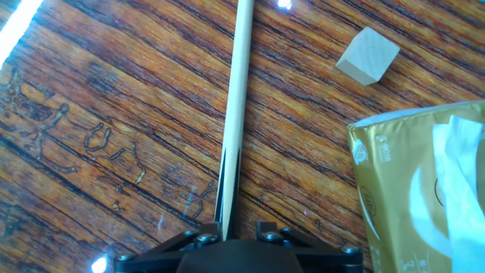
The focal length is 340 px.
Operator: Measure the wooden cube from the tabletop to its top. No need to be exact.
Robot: 31 millimeters
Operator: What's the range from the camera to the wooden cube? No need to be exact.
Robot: 255 millimeters
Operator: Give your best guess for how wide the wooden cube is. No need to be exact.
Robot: 33 millimeters
